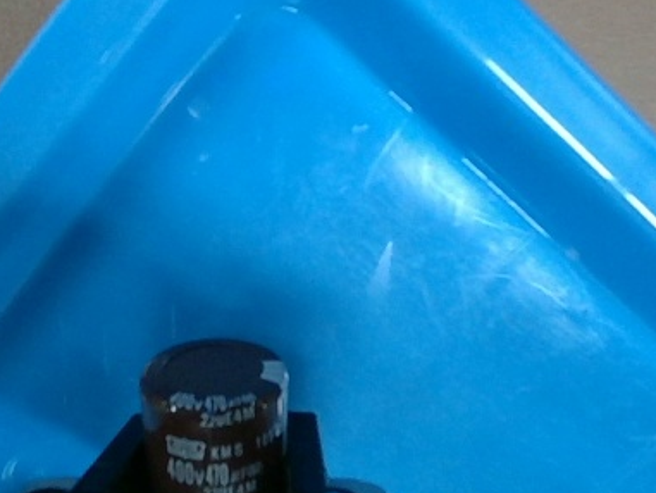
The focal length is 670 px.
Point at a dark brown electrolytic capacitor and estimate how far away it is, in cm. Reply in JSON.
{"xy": [214, 449], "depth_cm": 12.5}
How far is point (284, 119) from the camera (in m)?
0.146
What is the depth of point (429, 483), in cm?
17.0
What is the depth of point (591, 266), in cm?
15.4
